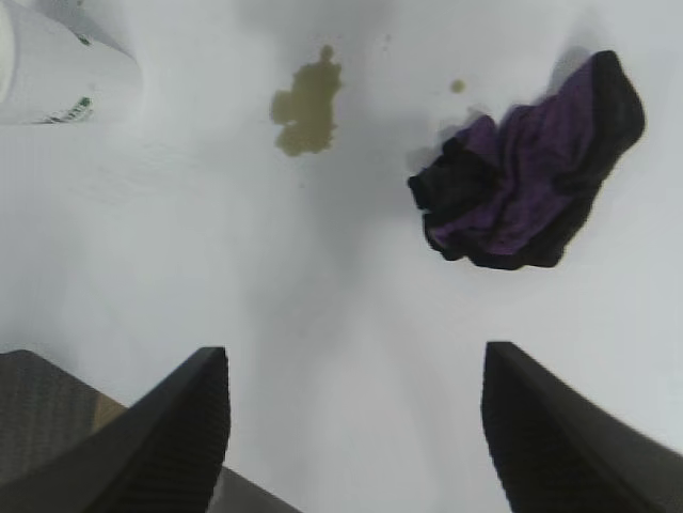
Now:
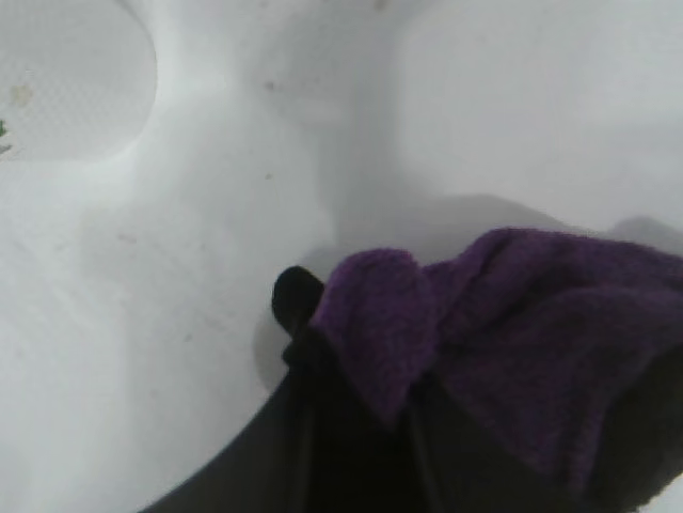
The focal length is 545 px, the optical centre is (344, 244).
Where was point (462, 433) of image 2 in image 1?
on the gripper
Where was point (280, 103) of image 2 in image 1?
[188, 64]
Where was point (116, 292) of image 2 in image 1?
[147, 168]
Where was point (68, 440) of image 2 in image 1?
[144, 239]
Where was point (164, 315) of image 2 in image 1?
[168, 170]
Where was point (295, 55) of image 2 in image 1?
[189, 43]
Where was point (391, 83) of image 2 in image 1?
[225, 41]
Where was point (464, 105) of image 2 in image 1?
[252, 40]
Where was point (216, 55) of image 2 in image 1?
[159, 54]
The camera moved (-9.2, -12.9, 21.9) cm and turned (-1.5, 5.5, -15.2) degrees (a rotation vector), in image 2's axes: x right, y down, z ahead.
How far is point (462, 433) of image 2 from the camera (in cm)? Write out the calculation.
Match in image 1: it moves with the camera, so can't triangulate
Estimated depth ≈ 8.2 cm
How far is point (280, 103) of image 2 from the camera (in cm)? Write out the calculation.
Match in image 1: (188, 64)
Lens distortion: small
Without the rotation = (188, 64) rotated by (1.5, -5.5, 15.2) degrees = (186, 0)
Disparity in y = 0 − 103 = -103 px
Pixels from centre = 0 − 244 = -244 px
Depth = (focal length × move down − pixels from centre × move ahead) / disparity = (545 × (-12.9) − (-244) × 21.9) / (-103) = (-7030.5 − (-5343.6)) / (-103) = -1686.9 / (-103) = 16.4 cm
